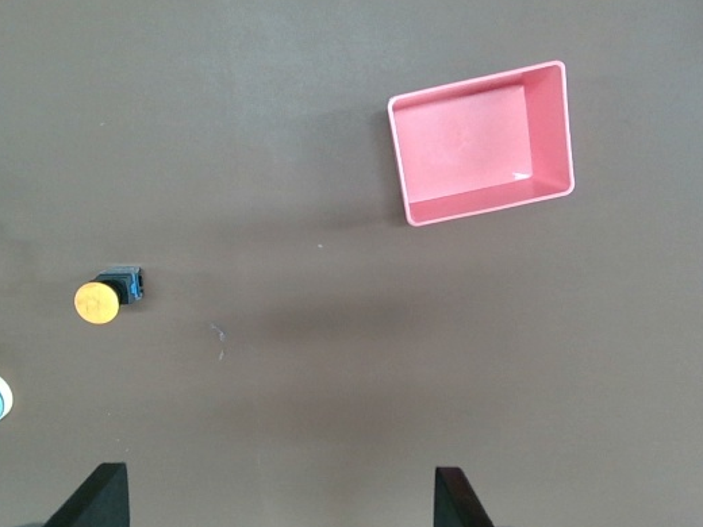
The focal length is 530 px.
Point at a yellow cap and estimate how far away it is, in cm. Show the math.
Pixel: (96, 302)
Edges: (75, 303), (118, 303)
Size in pixels = 118 - 75 = 43 px
Physical size ≈ 3.9 cm
Distance from the camera = focal length × physical size / size in pixels = 530 × 3.9 / 43 = 48.1 cm
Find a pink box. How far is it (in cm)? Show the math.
Pixel: (481, 142)
Edges: (398, 161), (568, 127)
Size in pixels = √((568 - 398)² + (161 - 127)²) = 173 px
Physical size ≈ 15.0 cm
Distance from the camera = focal length × physical size / size in pixels = 530 × 15.0 / 173 = 46.0 cm
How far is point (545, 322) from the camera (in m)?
0.55
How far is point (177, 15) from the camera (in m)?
0.47
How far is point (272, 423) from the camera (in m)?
0.59
